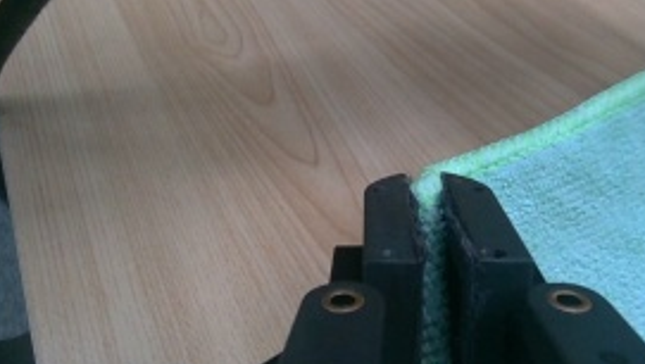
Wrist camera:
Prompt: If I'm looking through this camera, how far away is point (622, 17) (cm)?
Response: around 22.6cm

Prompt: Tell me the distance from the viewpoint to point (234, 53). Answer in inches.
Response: around 9.4in

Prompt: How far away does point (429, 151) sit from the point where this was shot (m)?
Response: around 0.186m

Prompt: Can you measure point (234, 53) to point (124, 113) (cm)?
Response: around 5.3cm

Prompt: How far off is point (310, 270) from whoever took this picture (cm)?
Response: around 16.1cm

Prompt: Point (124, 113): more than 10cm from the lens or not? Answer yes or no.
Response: yes

